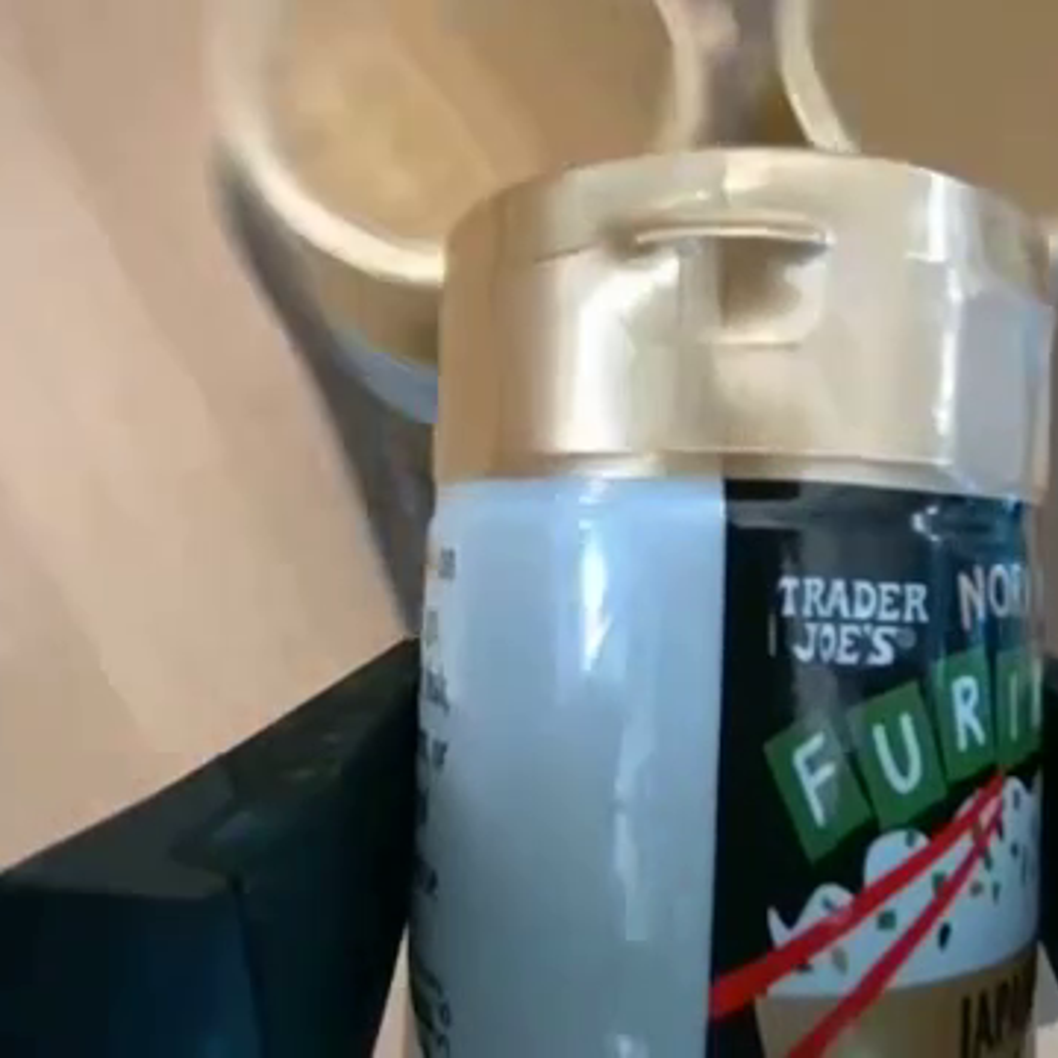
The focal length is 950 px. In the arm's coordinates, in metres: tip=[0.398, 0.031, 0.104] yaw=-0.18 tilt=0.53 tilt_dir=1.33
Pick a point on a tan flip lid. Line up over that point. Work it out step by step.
Tan flip lid: pixel (750, 368)
Going straight down, the gripper lands at: (715, 683)
Gap right in the image ≈ -0.003 m
Gap up in the image ≈ 0.023 m
Image right, in the arm's axes = (cos(yaw), sin(yaw)) = (cos(-0.18), sin(-0.18)) = (0.984, -0.179)
Image up, in the arm's axes = (-sin(yaw), cos(yaw)) = (0.179, 0.984)
Move = gap right * image right + gap up * image up = -0.003 * (0.984, -0.179) + 0.023 * (0.179, 0.984) = (0.001, 0.023) m
Goal = tip + move = (0.398, 0.031) + (0.001, 0.023) = (0.399, 0.054) m
Length of the move = sqrt(0.001^2 + 0.023^2) = 0.023 m
Already lined up (within 0.02 m)? 0.023 >= 0.02, so no
